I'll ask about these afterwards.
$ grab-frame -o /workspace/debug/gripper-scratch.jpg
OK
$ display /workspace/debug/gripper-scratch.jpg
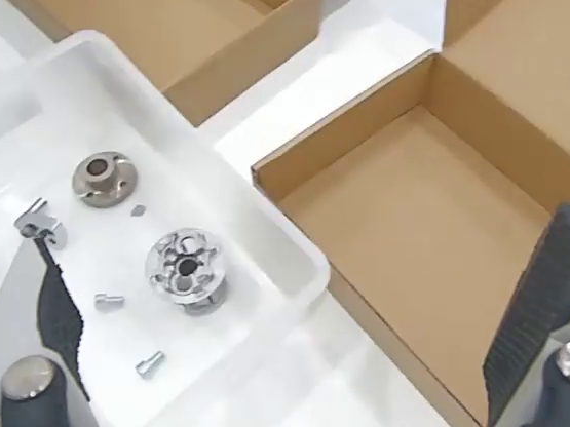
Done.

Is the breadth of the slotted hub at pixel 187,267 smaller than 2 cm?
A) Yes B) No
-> B
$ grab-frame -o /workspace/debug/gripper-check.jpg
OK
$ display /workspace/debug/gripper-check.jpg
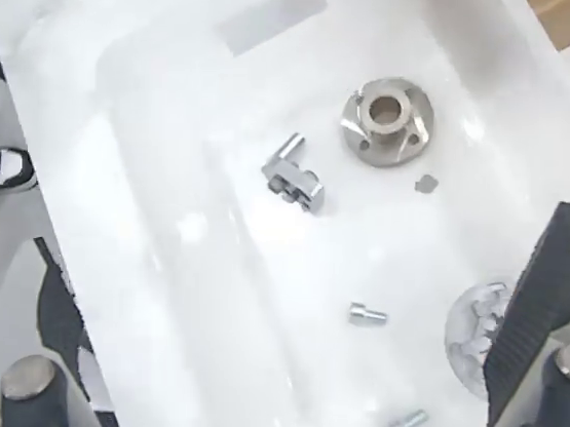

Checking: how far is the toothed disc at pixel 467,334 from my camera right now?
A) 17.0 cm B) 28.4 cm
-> B
